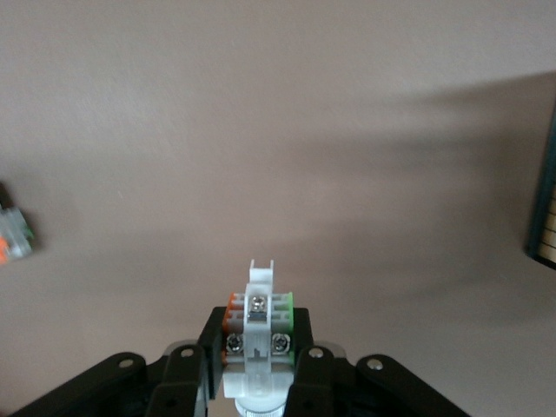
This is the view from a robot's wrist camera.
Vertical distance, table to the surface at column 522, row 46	0.0 centimeters
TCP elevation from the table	12.6 centimeters
